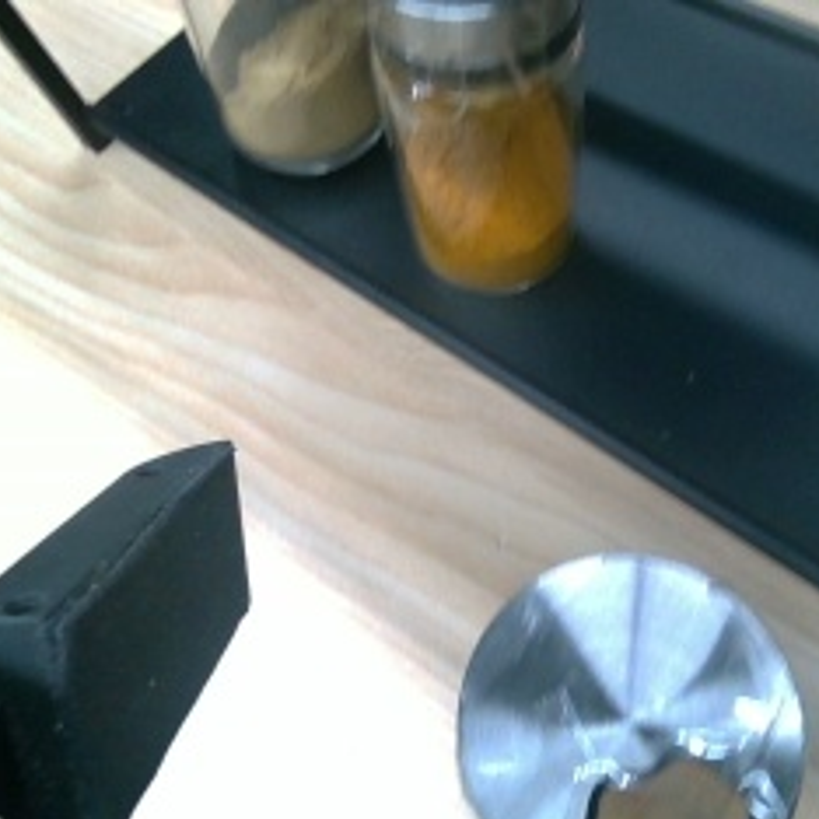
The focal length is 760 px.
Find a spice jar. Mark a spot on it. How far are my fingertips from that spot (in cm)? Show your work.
Where the fingertips would meet: at (555, 464), depth ~ 11.2 cm
Spice jar: at (474, 57), depth ~ 21.5 cm
Forward = object depth - fingertip depth = 21.5 - 11.2 = 10.3 cm
Right of the fingertips ~ -1.5 cm
Down from the fingertips ~ -10.9 cm
Total distance = sqrt(forward**2 + right**2 + down**2) = sqrt(10.3**2 + (-1.5)**2 + (-10.9)**2) = 15.1 cm
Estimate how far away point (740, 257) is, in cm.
28.8
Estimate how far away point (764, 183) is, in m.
0.302
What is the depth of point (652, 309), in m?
0.281
